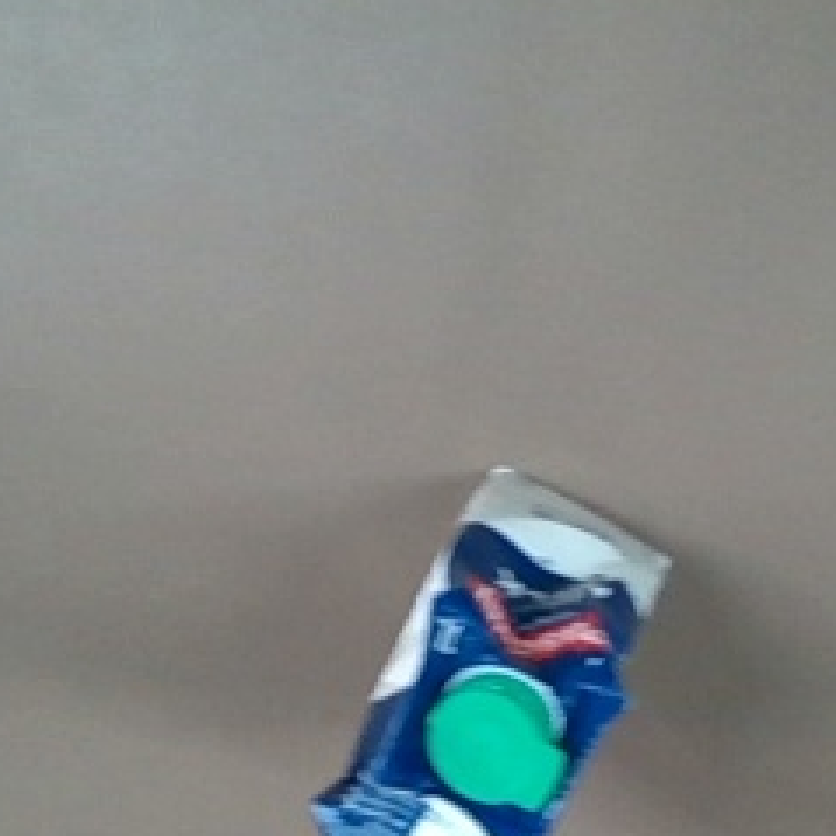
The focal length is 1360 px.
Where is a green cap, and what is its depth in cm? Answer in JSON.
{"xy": [491, 729], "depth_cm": 33.5}
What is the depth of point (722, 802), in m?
0.537
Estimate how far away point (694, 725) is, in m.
0.532
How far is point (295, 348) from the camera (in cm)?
52.5
